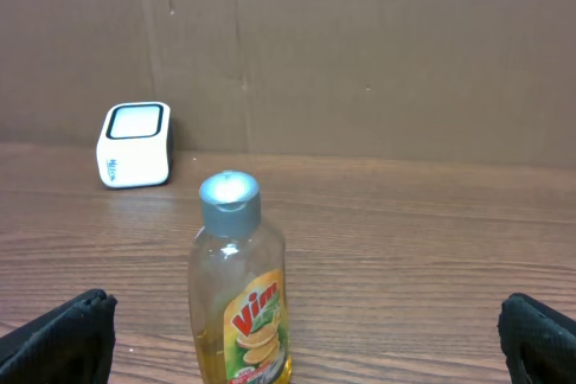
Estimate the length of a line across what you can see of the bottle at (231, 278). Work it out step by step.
Actual span: about 5.3 cm
Edge pixels: (189, 281), (283, 276)
Apparent span = sqrt((283 - 189)^2 + (281 - 276)^2) = 94 px
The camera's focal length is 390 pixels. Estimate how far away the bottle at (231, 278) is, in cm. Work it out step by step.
Distance from the camera = focal length * actual span / apparent span = 390 * 5.3 / 94 = 22.0 cm
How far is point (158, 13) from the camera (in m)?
0.566
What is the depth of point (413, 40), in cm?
54.7
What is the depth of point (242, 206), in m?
0.193
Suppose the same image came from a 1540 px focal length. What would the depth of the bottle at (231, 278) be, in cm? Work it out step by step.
Distance from the camera = focal length * actual span / apparent span = 1540 * 5.3 / 94 = 86.8 cm
